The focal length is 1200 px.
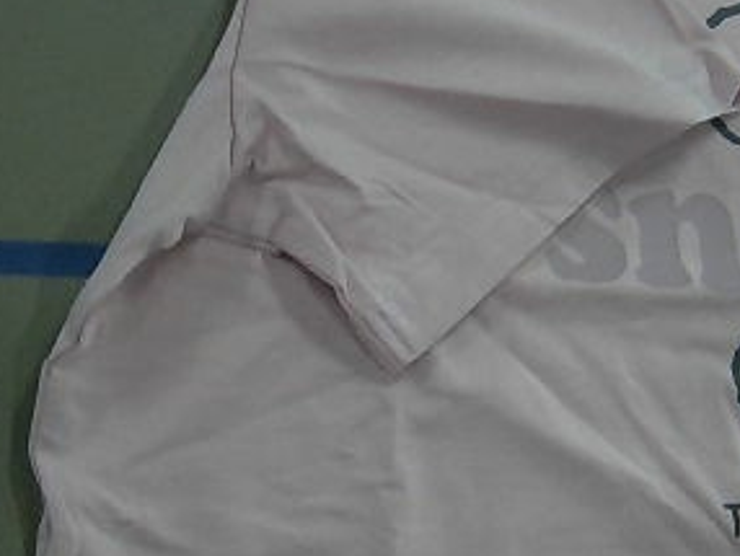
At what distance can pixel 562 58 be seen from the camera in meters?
0.380

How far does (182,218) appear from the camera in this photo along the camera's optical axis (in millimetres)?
334

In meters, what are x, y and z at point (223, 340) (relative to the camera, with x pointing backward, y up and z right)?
(-0.332, -0.017, -0.040)

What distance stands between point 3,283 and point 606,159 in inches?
7.21

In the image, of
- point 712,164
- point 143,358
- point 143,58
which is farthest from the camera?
point 712,164

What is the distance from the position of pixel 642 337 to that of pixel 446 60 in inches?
4.06

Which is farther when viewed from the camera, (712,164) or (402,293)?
(712,164)

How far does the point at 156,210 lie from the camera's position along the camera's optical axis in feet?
1.091

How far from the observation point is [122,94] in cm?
34.7

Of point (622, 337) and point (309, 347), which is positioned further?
point (622, 337)

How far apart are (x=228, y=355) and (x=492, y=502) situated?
8.5 centimetres

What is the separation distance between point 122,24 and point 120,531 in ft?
0.480

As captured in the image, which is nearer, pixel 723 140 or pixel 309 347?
pixel 309 347

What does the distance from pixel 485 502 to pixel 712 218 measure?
119 mm

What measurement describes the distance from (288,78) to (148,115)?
0.042 metres

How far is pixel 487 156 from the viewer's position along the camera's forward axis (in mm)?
365

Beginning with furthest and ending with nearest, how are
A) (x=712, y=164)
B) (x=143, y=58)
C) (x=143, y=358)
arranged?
(x=712, y=164) → (x=143, y=58) → (x=143, y=358)

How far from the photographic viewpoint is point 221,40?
36.0 cm

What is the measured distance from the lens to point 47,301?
327 mm

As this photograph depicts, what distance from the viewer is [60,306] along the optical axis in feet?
1.075

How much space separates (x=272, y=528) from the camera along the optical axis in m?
0.323

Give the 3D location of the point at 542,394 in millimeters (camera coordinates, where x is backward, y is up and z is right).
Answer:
(-349, -34, 50)

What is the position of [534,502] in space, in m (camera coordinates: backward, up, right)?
(-0.340, -0.064, 0.046)
